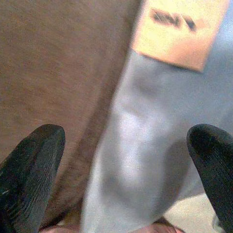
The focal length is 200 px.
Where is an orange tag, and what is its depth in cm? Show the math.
Pixel: (180, 31)
Opposite edges: (141, 12), (214, 36)
Apparent size = sqrt((214 - 141)**2 + (36 - 12)**2) = 77 px
Real size ~ 4.3 cm
Distance = focal length * real size / apparent size = 200 * 4.3 / 77 = 11.2 cm
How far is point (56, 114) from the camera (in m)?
0.173
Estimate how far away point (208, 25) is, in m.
0.108
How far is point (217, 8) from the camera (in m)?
0.106
